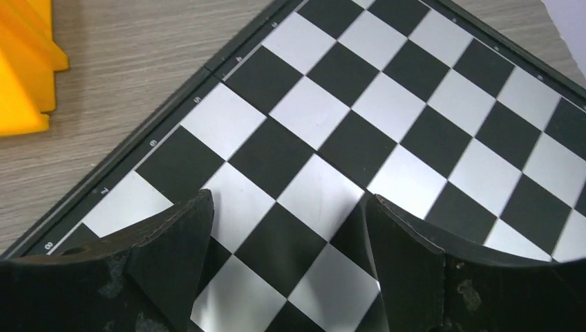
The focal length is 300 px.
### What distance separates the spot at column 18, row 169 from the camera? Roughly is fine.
7 in

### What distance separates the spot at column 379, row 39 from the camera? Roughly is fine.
8 in

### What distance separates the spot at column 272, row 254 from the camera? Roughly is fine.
6 in

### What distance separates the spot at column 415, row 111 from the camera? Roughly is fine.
7 in

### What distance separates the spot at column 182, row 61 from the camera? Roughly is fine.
8 in

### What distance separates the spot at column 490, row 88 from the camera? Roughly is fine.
8 in

